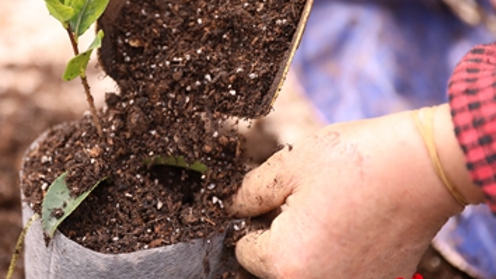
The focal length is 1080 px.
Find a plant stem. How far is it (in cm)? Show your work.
Pixel: (86, 86)
Endpoints: (69, 28), (101, 136)
Size in pixels = √((101 - 69)² + (136 - 28)²) = 113 px
Physical size ≈ 4.8 cm
Distance from the camera = focal length · physical size / size in pixels = 1080 · 4.8 / 113 = 45.9 cm
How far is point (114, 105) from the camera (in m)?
0.47
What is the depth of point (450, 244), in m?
0.59
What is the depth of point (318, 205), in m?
0.43
